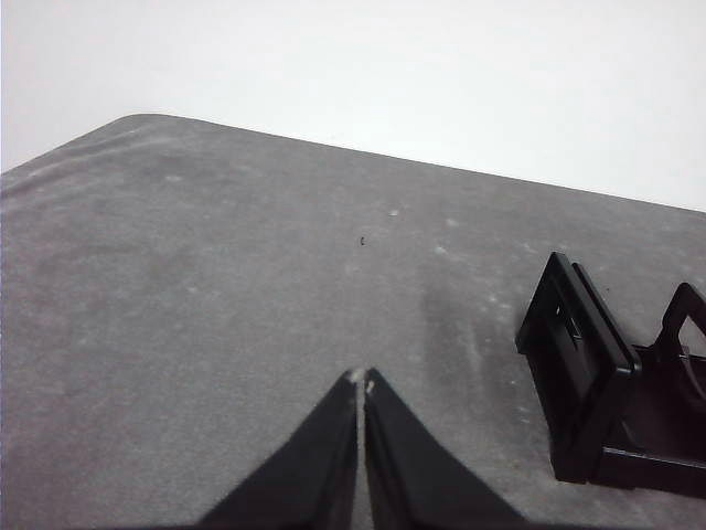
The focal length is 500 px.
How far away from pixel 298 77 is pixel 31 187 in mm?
348

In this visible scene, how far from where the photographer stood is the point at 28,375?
0.904 ft

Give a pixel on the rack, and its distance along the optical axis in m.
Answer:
[618, 387], 0.238 m

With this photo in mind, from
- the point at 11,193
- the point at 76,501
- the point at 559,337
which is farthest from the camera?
the point at 11,193

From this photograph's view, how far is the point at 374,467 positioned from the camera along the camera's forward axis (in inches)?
3.95

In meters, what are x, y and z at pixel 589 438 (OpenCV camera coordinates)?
(0.117, 0.089, 0.258)

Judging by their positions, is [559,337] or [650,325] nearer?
[559,337]

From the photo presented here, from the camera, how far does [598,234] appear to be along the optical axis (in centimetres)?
58.4

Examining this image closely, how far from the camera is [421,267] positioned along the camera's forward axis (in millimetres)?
450

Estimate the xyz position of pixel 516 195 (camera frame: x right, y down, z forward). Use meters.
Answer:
(0.203, -0.091, 0.656)

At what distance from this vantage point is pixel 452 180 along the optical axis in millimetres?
670

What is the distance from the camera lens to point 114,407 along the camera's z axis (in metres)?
0.266

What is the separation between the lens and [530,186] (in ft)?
2.283

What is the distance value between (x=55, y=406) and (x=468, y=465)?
0.219 meters

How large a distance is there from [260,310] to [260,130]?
420mm

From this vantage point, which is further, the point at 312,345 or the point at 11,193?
the point at 11,193

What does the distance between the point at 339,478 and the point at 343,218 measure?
43.6cm

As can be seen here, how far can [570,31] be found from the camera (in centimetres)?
61.1
